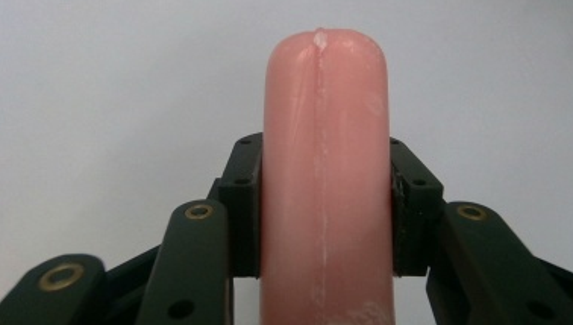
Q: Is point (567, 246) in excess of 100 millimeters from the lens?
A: Yes
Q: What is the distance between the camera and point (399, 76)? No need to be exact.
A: Roughly 216 millimeters
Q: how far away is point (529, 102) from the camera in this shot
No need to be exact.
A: Roughly 214 millimeters
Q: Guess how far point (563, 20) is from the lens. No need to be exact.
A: Roughly 238 millimeters
